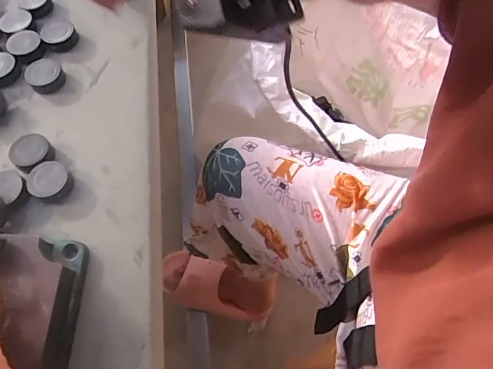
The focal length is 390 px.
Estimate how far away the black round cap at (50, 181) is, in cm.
32.5
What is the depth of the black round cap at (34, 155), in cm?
33.6
